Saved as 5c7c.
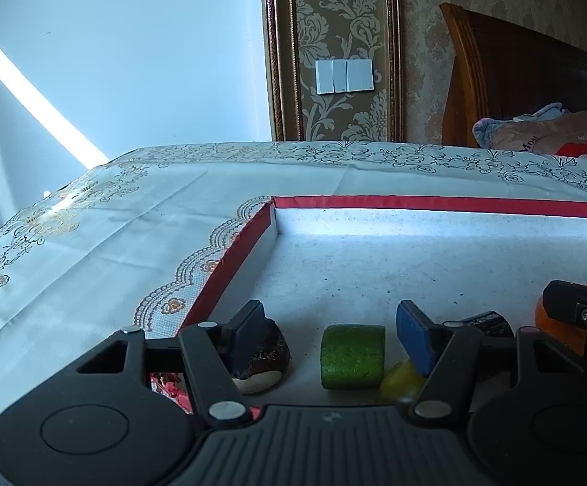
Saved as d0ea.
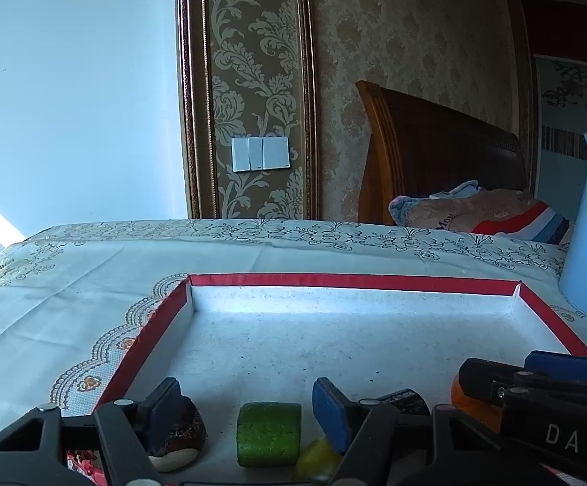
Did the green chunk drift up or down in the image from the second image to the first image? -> up
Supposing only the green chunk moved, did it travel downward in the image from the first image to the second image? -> yes
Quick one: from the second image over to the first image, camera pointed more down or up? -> down
